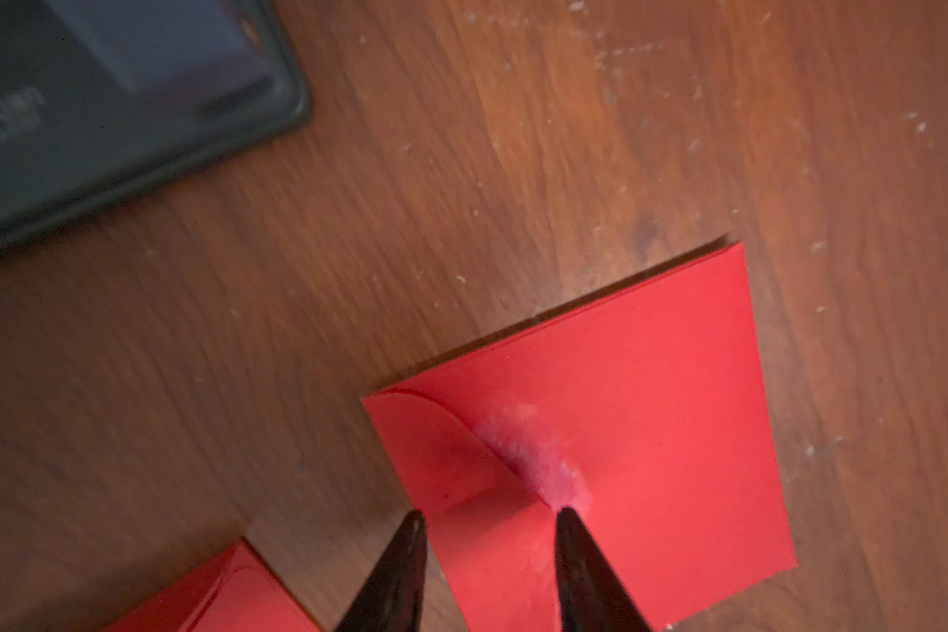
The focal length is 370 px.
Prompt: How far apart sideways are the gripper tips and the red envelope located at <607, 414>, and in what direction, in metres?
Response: right: 0.032 metres

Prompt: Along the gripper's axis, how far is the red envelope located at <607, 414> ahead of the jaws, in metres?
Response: 0.021 metres

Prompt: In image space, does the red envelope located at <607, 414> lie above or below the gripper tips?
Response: above

